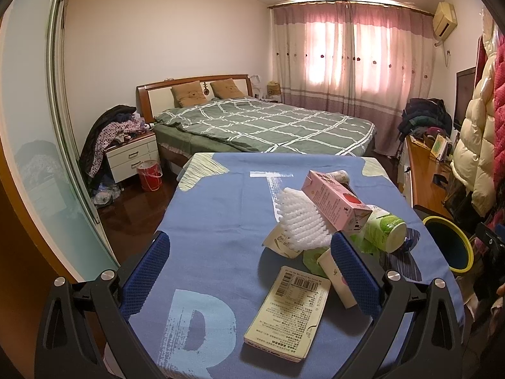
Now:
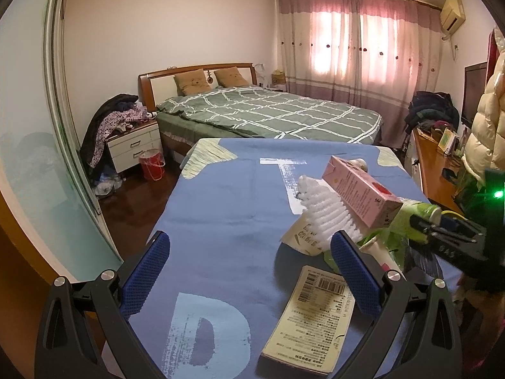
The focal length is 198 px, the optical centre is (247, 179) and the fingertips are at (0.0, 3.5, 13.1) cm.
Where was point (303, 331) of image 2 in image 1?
[279, 320]
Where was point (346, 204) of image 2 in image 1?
[320, 212]
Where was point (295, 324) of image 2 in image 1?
[272, 314]
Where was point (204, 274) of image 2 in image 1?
[197, 274]
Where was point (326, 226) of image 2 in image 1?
[298, 231]
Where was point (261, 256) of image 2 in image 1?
[245, 259]
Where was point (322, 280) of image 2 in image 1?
[297, 279]
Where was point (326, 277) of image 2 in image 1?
[301, 276]
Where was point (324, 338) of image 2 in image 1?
[298, 328]
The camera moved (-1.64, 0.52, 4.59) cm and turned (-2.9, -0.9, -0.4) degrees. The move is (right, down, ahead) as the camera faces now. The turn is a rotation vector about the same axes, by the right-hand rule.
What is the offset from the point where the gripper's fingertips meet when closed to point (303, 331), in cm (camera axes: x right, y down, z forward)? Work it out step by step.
In image 1: (279, 320)
Lens distortion: too large to triangulate
Estimated depth ≈ 14.8 cm
Right of the camera ≈ 5.5 cm
Down from the camera ≈ 15.1 cm
From the fingertips = (right, down, depth) − fingertips = (5.5, 15.1, 14.8) − (0.0, 3.5, 13.1) = (5.5, 11.6, 1.7) cm
Would the fingertips close on that exact spot? no
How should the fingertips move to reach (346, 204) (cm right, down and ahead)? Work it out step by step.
In image 1: (320, 212)
Lens distortion: too large to triangulate
Estimated depth ≈ 22.5 cm
Right of the camera ≈ 12.5 cm
Down from the camera ≈ 3.1 cm
From the fingertips = (right, down, depth) − fingertips = (12.5, 3.1, 22.5) − (0.0, 3.5, 13.1) = (12.5, -0.4, 9.4) cm
Would the fingertips close on that exact spot? no
